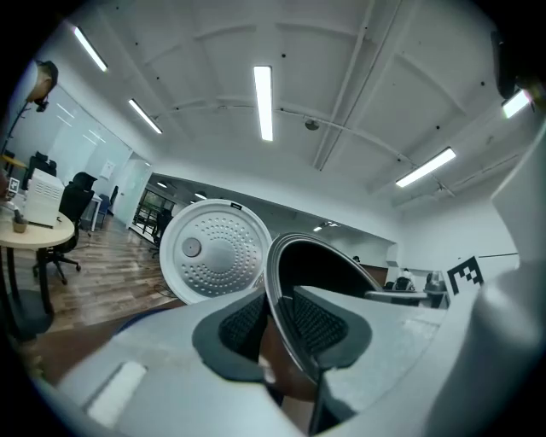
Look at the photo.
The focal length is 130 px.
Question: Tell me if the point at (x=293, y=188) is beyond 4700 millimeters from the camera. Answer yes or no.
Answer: no

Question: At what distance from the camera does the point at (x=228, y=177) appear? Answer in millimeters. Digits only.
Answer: 3140

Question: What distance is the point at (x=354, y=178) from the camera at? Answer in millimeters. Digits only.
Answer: 3051

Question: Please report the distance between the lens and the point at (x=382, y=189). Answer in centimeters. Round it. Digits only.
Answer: 264

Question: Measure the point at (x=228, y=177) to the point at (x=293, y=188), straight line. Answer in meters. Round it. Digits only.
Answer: 1.71

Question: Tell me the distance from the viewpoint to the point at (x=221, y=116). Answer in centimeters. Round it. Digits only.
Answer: 245

